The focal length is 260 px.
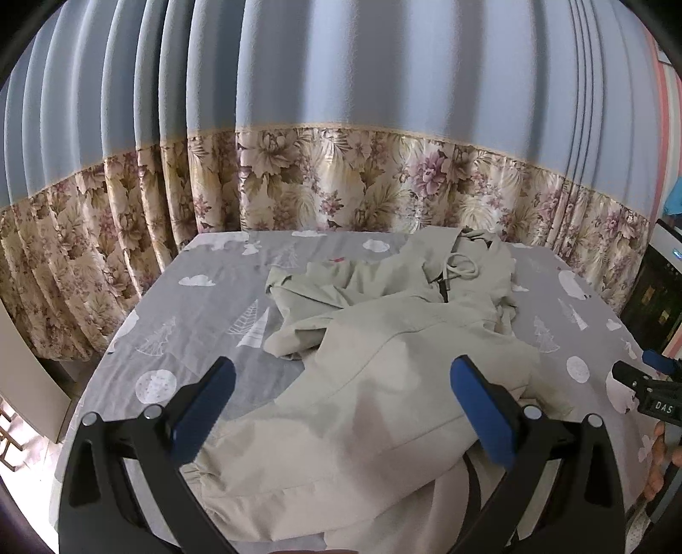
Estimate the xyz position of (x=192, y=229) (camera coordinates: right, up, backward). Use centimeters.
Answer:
(-41.2, 14.1, -62.7)

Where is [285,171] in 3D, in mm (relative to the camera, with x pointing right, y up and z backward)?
(-146, 287, -634)

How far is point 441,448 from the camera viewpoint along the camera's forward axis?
5.19 inches

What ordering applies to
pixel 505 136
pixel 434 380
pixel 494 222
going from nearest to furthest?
pixel 434 380
pixel 505 136
pixel 494 222

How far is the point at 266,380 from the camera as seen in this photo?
27.3 cm

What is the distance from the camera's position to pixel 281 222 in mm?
703

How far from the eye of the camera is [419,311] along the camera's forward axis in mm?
241

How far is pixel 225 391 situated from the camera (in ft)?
0.307

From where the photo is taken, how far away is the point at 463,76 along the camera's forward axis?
0.458 meters

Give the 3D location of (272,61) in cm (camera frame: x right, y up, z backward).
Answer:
(-15.4, 49.1, -41.7)

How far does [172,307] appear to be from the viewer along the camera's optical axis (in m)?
0.360

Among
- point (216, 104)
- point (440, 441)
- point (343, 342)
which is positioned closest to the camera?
point (440, 441)

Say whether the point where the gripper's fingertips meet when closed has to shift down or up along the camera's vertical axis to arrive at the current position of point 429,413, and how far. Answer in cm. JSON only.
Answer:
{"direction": "down", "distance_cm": 5.3}

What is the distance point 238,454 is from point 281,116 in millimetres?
646

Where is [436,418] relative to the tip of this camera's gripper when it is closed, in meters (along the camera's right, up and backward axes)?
(0.063, -0.057, -0.017)

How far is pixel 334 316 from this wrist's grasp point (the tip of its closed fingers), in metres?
0.115

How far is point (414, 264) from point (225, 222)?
0.503 meters

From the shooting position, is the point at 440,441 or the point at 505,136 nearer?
the point at 440,441

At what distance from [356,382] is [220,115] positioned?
24.61 inches

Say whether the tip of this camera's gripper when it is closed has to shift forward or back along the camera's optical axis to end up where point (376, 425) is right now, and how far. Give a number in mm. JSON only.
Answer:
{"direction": "forward", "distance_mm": 24}

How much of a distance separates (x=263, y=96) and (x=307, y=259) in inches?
15.27

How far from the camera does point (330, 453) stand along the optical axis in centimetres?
15.2

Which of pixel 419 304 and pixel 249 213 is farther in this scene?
pixel 249 213

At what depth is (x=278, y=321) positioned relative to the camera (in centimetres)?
35.6

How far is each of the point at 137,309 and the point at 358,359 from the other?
391 millimetres

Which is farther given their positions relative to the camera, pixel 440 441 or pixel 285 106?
pixel 285 106

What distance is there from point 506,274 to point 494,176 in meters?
0.395
